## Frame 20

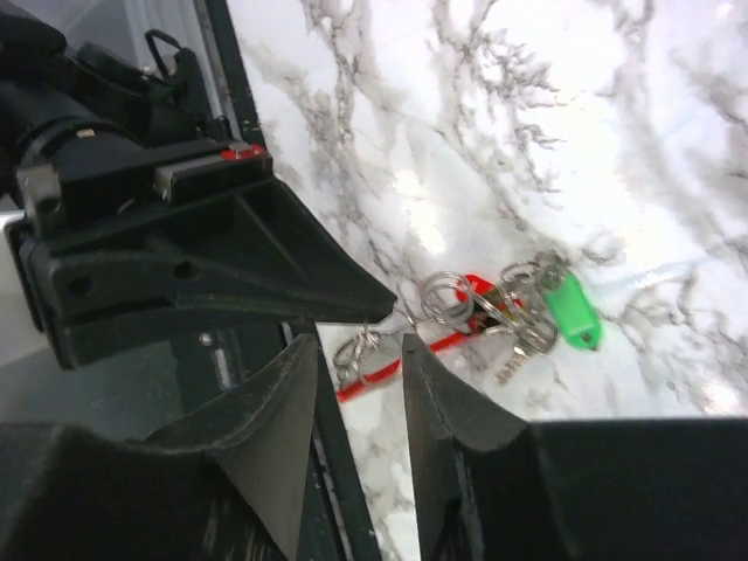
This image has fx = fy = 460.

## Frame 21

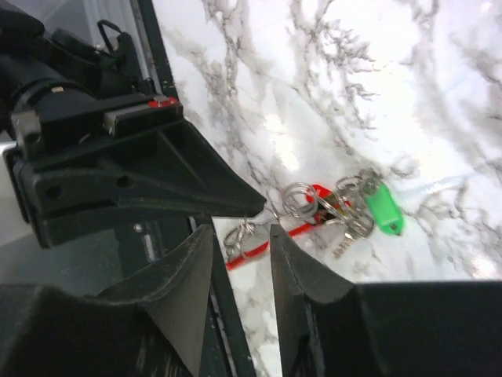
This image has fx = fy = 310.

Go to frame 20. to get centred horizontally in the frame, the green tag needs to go left.
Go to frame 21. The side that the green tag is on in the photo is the right.
